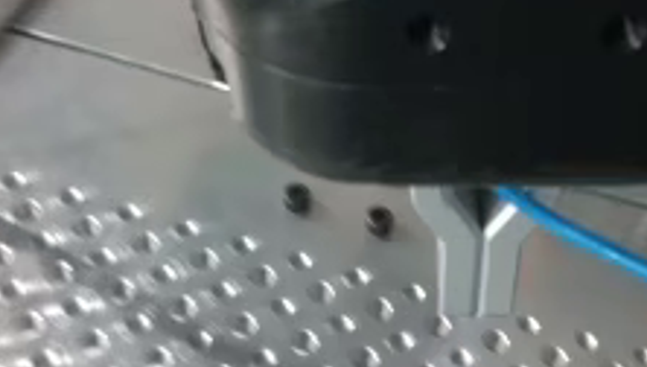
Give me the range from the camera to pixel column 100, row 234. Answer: 30.2 centimetres.
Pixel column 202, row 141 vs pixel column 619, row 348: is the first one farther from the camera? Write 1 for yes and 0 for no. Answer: 1
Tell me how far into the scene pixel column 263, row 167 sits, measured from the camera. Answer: 32.8 centimetres.
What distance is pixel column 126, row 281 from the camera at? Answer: 29.1 centimetres.
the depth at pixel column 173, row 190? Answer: 31.8 centimetres.
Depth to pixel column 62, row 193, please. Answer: 31.3 centimetres.
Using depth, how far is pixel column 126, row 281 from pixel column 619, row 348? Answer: 16.3 centimetres.
